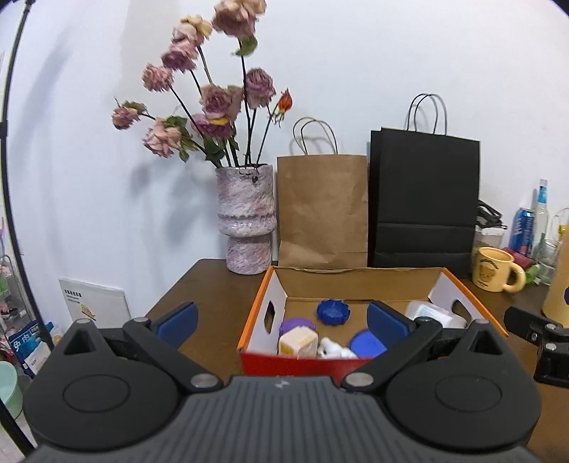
1. Which of the vase or the blue ridged lid could be slid right, as the camera sees it, without getting any closer to the other?
the blue ridged lid
2. Suppose an object were set at the exact midpoint of the vase and the blue ridged lid. Would it show up right of the vase in the image?
yes
